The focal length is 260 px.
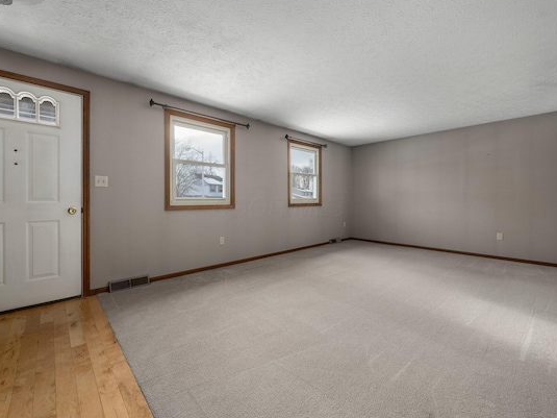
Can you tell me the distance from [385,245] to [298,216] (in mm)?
2212

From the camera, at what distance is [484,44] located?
7.44 ft

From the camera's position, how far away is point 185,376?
5.10ft

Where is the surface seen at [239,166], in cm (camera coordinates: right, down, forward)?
(-64, -71, 428)

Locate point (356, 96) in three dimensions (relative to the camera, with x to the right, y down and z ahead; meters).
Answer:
(1.05, -1.52, 3.48)

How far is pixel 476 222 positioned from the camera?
4777 mm

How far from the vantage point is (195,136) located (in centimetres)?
381

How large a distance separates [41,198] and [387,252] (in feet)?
17.3

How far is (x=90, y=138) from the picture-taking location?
2.84 metres

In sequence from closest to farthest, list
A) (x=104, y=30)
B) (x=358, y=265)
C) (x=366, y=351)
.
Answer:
(x=366, y=351) → (x=104, y=30) → (x=358, y=265)

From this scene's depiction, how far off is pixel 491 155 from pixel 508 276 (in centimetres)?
225

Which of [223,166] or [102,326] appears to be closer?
[102,326]

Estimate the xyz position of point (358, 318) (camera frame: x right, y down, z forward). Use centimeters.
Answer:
(71, 97, 229)

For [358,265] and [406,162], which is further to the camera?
[406,162]

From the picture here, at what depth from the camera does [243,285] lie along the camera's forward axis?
320 centimetres

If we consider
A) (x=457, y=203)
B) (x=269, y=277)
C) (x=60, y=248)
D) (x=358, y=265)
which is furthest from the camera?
(x=457, y=203)

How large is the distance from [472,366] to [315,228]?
419 cm

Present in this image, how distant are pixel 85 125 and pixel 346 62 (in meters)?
2.85

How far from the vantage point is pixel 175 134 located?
3.57 metres

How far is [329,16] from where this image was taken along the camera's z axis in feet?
6.36

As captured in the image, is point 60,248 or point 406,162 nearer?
point 60,248

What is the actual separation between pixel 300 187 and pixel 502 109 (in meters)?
3.51

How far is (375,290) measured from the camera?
9.84 feet
